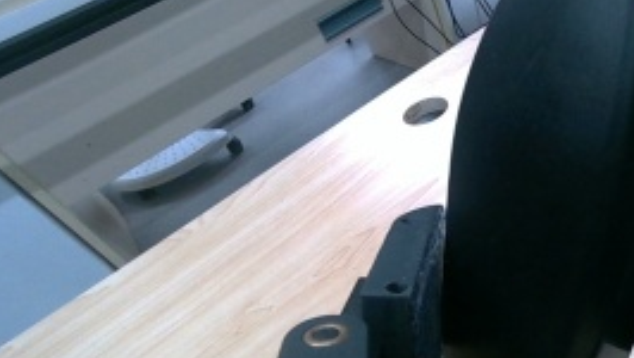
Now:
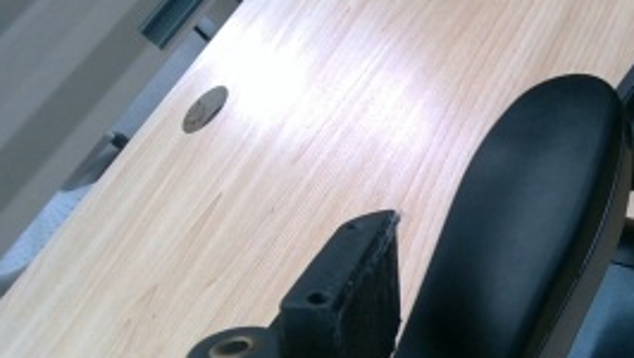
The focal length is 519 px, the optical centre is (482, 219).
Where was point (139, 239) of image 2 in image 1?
[357, 191]
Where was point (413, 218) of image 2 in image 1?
hidden
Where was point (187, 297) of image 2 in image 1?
hidden
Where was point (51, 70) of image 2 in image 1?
[239, 31]
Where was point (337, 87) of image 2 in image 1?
hidden
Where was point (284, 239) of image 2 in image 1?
hidden
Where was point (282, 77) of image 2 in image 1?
hidden
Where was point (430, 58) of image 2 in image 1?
out of view
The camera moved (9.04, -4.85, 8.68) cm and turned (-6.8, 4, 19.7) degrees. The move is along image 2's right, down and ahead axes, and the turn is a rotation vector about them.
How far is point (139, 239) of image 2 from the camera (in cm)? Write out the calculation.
In image 1: (357, 191)
Lens distortion: small
With the camera's turn undone = (357, 191) rotated by (6.8, -4, -19.7) degrees = (304, 180)
Disparity in x = 304 - 139 = 165 px
Pixels from centre = 304 - 482 = -178 px
Depth = (focal length * move right - pixels from centre * move ahead) / disparity = (519 * 9.04 - (-178) * 8.68) / 165 = (4691.76 - (-1545.04)) / 165 = 6236.8 / 165 = 37.8 cm
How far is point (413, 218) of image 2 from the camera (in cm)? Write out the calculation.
In image 1: hidden, so can't triangulate
Depth: about 26.4 cm
